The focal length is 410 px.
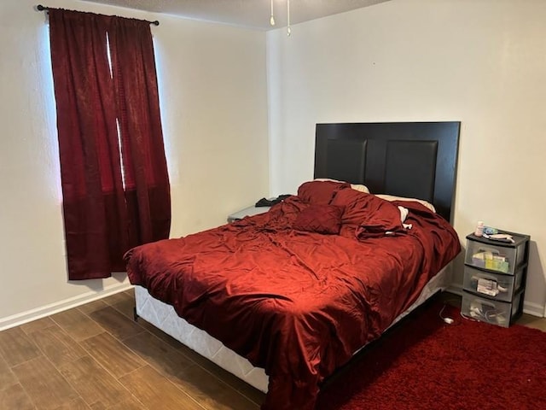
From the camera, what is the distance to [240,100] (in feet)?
14.1

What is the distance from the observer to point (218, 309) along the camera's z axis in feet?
7.01

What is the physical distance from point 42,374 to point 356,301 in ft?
6.21

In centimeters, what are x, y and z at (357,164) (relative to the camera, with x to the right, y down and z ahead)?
(77, -37, 378)

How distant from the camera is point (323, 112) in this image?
407 centimetres

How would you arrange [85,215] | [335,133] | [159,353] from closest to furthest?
[159,353] < [85,215] < [335,133]

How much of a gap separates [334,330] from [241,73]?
3.08m

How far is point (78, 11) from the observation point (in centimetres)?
304

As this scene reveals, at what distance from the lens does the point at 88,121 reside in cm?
315

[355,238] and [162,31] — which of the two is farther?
[162,31]

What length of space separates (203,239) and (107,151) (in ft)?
3.67

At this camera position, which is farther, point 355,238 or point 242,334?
point 355,238

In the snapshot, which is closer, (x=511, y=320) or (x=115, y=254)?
(x=511, y=320)

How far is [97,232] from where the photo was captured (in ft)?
10.8

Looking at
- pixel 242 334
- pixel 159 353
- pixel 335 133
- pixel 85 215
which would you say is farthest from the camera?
pixel 335 133

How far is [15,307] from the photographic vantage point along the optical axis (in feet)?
10.0

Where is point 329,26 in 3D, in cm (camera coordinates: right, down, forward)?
(53, -166, 384)

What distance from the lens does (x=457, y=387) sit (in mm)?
2221

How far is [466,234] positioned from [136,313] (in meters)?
2.61

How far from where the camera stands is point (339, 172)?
393cm

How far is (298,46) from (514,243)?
2.68 meters

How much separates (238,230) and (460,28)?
2.25 m

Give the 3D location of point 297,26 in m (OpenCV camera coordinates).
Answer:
(0.24, -1.76, 4.09)
